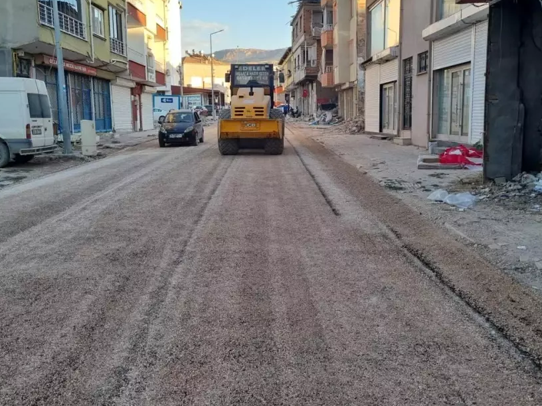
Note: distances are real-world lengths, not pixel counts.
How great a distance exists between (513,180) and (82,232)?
26.0 feet

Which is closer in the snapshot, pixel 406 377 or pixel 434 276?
pixel 406 377

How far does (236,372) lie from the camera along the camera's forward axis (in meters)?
3.56

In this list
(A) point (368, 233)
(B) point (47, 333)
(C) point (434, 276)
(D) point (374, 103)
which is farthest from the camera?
(D) point (374, 103)

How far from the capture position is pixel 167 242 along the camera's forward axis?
6.83 meters

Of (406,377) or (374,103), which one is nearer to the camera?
(406,377)

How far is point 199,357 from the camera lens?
3755mm

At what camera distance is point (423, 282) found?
17.6ft

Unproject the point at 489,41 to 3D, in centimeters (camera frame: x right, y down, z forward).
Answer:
(410, -304, 1077)

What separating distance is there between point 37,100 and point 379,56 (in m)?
16.7

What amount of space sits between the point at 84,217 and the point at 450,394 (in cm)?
636

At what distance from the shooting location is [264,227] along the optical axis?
25.3ft

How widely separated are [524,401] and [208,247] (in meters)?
4.08

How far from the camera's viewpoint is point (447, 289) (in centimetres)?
519

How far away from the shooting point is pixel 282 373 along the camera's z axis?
3558 millimetres

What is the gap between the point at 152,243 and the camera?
6771 millimetres

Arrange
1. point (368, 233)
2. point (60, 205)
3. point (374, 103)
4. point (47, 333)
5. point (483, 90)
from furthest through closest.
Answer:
point (374, 103), point (483, 90), point (60, 205), point (368, 233), point (47, 333)

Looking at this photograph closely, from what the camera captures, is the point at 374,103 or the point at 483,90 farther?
the point at 374,103

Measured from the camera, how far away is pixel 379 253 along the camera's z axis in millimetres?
6397

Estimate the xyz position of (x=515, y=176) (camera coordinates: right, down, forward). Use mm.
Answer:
(4711, -517, 11004)

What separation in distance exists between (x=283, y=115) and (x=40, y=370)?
1795cm

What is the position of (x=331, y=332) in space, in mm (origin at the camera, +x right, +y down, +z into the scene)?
(442, 950, 4185)

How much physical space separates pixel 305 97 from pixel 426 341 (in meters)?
69.4
